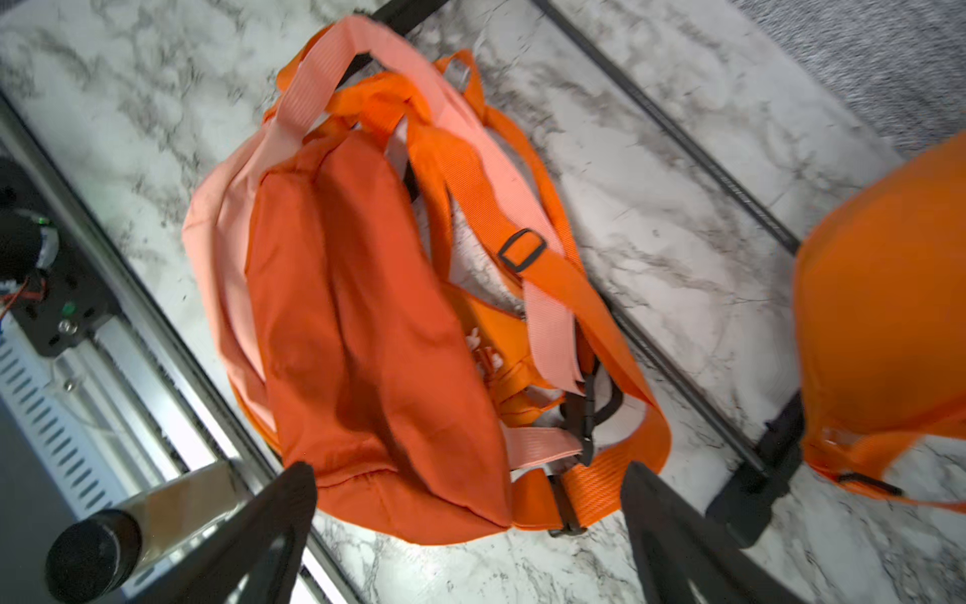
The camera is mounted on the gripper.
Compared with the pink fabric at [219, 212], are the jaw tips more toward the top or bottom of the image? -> The jaw tips are nearer the bottom of the image than the pink fabric at [219, 212].
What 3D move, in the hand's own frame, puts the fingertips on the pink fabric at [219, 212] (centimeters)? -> It's 17 cm to the left, 3 cm up and 17 cm forward in the gripper's frame.
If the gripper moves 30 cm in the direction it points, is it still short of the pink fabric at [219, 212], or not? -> no
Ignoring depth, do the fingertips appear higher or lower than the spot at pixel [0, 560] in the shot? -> The fingertips are higher in the shot.
